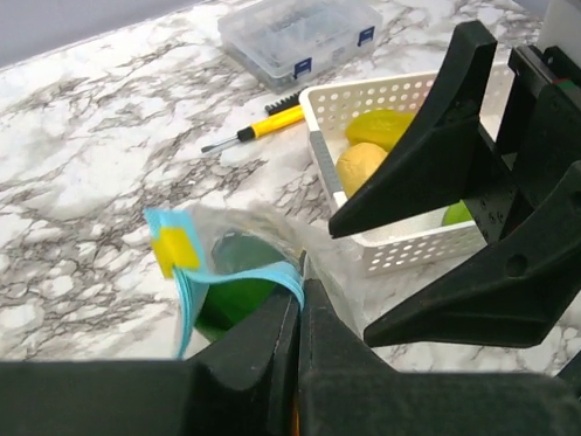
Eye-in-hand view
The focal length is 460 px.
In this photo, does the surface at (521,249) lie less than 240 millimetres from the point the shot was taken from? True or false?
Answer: True.
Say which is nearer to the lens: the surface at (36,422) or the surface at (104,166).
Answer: The surface at (36,422).
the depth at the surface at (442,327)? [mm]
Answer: 197 millimetres.
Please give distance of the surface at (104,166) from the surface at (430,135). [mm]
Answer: 436 millimetres.
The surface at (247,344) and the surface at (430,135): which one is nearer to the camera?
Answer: The surface at (247,344).
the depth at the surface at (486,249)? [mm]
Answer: 170 millimetres.
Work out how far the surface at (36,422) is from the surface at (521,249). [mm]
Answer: 160 millimetres.
